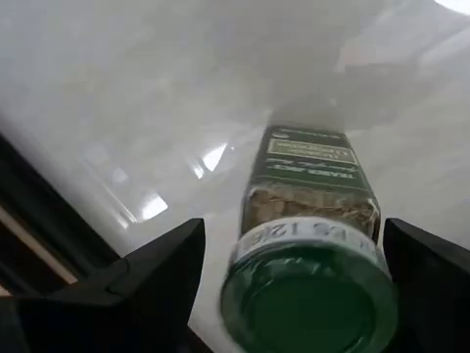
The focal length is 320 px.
How far away is the green-lidded oregano jar from the hand's fingertips?
0.042 m.
